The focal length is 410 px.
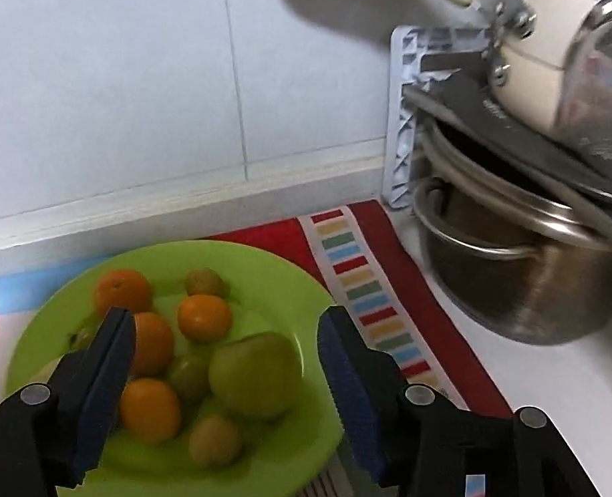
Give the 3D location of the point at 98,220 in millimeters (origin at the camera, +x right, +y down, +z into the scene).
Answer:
(-163, -20, 296)

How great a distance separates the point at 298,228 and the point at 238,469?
0.646 ft

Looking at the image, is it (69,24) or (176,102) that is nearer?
(69,24)

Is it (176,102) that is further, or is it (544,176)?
(176,102)

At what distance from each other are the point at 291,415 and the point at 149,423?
7.6 cm

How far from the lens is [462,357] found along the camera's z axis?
0.844 ft

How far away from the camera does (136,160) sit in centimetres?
29.0

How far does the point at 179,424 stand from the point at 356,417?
145 mm

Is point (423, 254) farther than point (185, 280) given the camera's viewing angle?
Yes

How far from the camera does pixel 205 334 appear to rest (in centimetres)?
24.4

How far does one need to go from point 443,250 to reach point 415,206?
7.6 cm

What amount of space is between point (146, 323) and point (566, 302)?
26.2cm

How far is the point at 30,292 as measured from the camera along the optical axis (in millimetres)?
278

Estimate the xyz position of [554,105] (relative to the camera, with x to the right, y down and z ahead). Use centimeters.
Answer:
(14.1, -7.1, 18.6)

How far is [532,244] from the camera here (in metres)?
0.204

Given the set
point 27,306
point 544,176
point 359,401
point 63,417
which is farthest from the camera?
point 27,306

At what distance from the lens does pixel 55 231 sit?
0.936 feet

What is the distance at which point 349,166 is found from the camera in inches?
13.98

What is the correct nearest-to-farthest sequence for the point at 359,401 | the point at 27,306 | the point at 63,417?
1. the point at 63,417
2. the point at 359,401
3. the point at 27,306

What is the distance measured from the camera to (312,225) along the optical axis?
335 mm

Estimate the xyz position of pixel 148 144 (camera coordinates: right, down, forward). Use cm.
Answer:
(-11.7, -7.8, 28.5)

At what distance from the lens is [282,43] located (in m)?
0.276

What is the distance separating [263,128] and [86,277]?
0.182m
